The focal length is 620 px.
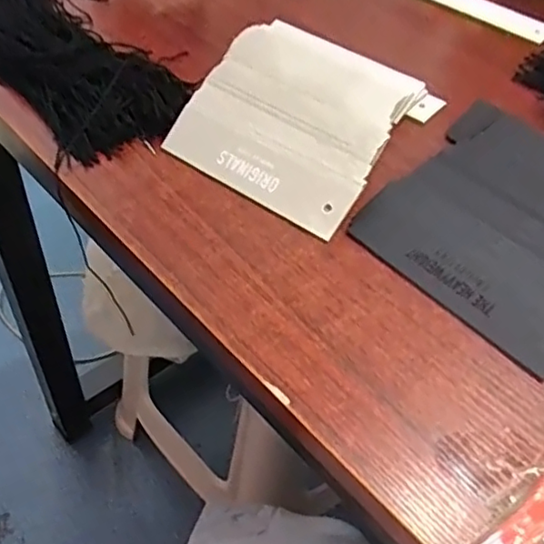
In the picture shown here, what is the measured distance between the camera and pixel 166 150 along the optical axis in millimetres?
401

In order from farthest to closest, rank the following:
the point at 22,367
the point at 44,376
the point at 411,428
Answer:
the point at 22,367 → the point at 44,376 → the point at 411,428

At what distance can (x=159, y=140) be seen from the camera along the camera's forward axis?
404 millimetres

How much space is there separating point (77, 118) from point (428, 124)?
0.235 metres

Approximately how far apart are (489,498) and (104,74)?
0.334m

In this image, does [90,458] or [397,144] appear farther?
[90,458]

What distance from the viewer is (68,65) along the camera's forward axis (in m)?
0.413

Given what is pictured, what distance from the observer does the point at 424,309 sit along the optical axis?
33.1cm

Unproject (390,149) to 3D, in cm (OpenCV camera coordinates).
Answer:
(7.4, -7.7, 42.1)

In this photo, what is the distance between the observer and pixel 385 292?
336 millimetres

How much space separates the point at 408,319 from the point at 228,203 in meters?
0.127

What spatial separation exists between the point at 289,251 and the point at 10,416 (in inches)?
34.00

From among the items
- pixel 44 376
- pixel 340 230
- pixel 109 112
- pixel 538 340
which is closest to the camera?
pixel 538 340

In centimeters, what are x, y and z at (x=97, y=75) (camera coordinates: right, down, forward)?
(-11.4, -12.7, 40.8)

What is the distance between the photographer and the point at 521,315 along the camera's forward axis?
325 millimetres

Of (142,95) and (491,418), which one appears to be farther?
(142,95)

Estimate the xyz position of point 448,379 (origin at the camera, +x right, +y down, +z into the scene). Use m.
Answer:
(0.083, 0.052, 0.302)

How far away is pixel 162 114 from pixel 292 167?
97 mm

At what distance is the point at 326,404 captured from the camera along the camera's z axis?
0.284m

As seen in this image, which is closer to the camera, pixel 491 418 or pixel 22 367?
pixel 491 418

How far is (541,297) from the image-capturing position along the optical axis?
332 millimetres

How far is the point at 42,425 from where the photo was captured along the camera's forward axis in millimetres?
1013

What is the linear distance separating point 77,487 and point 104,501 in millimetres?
55
